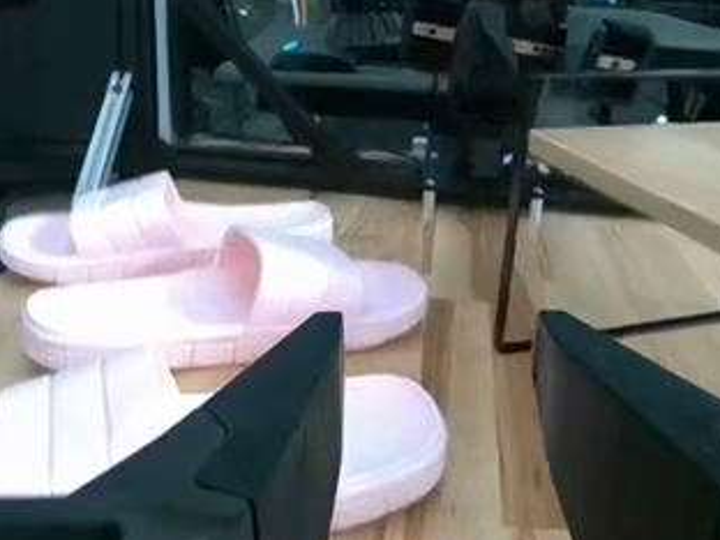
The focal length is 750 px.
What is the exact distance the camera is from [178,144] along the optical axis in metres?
0.818

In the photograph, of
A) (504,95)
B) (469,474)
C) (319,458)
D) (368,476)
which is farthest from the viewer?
(504,95)

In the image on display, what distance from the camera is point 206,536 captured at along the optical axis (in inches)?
1.91

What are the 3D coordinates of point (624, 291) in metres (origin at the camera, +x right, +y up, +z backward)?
(0.209, -0.017, -0.585)

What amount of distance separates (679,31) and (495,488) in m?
0.996

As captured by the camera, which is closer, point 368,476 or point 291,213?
point 368,476

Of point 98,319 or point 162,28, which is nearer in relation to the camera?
point 98,319

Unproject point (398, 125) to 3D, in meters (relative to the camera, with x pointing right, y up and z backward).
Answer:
(0.053, 0.199, -1.015)

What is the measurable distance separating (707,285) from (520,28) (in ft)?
0.845

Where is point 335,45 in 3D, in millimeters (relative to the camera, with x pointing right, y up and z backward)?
(-36, 343, -1118)

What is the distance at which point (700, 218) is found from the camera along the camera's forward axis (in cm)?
31.0

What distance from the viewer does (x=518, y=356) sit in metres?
0.484

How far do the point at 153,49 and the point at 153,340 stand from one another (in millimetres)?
429

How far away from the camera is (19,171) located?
0.799 m

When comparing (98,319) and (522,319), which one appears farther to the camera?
(522,319)

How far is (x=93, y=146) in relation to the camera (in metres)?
0.728

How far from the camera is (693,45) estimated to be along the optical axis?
1023 millimetres

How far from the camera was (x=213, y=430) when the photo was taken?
0.071m

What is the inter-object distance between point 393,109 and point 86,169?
46.4 cm

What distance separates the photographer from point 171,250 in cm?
55.5

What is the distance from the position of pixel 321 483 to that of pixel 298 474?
0.043 feet

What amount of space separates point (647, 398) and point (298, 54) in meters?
1.043

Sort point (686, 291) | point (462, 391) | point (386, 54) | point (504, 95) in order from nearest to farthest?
1. point (462, 391)
2. point (686, 291)
3. point (504, 95)
4. point (386, 54)
